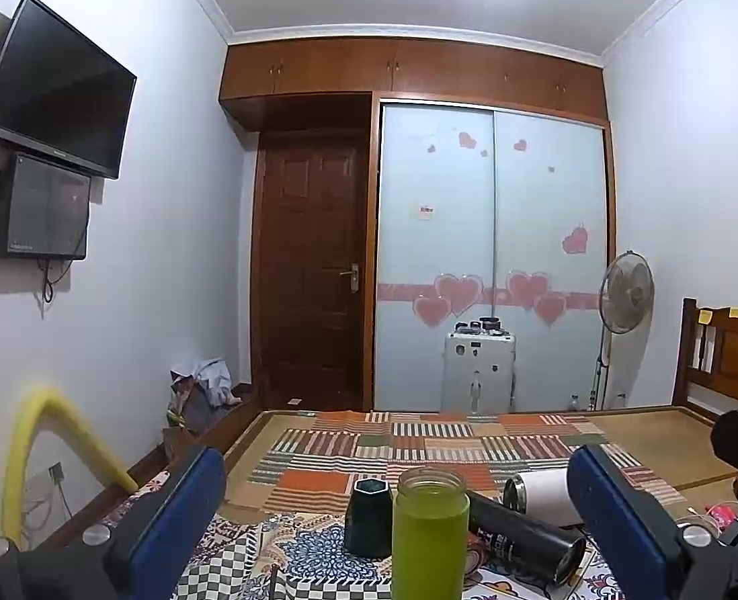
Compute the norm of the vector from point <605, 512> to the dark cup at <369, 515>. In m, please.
0.42
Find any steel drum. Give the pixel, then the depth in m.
Not visible.
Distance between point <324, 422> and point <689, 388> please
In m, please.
1.65
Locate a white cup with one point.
<542, 495>
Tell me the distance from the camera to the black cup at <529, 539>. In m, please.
0.37
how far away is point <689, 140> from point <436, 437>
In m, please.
1.81
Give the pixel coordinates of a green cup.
<429, 559>
